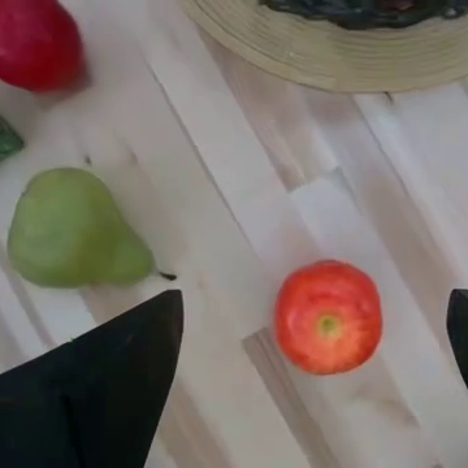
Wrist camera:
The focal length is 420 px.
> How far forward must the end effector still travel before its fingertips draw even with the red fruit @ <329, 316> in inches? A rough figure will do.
5
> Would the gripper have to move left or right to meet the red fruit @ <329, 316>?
right
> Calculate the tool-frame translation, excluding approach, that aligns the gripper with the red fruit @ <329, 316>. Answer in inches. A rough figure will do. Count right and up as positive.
[1, -3]
